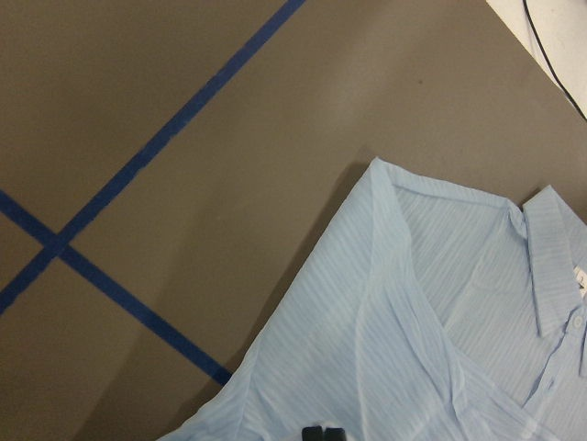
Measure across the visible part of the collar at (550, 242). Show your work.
Actual size: about 13.1 cm
Endpoints: (544, 188), (561, 326)
Size in pixels = sqrt((561 - 544)^2 + (326 - 188)^2) = 139 px
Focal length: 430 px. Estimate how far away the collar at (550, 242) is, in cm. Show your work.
Distance from the camera = focal length * actual size / size in pixels = 430 * 13.1 / 139 = 40.5 cm
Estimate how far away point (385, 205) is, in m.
0.348
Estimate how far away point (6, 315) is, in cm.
25.5
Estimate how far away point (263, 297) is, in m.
0.308
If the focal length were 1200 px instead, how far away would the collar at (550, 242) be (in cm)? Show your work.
Distance from the camera = focal length * actual size / size in pixels = 1200 * 13.1 / 139 = 113.1 cm
